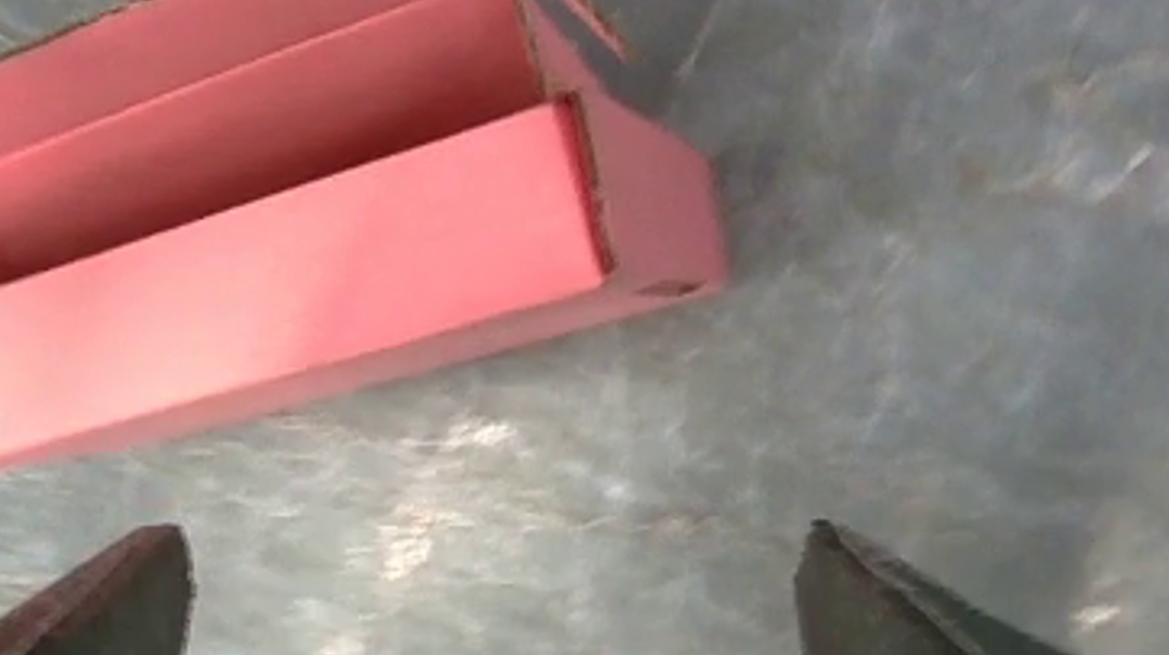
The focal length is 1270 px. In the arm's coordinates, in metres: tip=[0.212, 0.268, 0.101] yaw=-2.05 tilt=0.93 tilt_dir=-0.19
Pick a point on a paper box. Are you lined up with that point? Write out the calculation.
Paper box: at (353, 127)
Spot straight below the gripper: (665, 498)
Error right in the image ≈ -0.029 m
Error up in the image ≈ 0.058 m
Image right, in the arm's axes = (cos(yaw), sin(yaw)) = (cos(-2.05), sin(-2.05)) = (-0.461, -0.887)
Image up, in the arm's axes = (-sin(yaw), cos(yaw)) = (0.887, -0.461)
Move = error right · image right + error up · image up = -0.029 · (-0.461, -0.887) + 0.058 · (0.887, -0.461) = (0.065, -0.001) m
Goal = tip + move = (0.212, 0.268) + (0.065, -0.001) = (0.277, 0.267) m
Length of the move = √(0.065² + (-0.001)²) = 0.065 m
Lined up (within 0.02 m)? 0.065 ≥ 0.02, so no
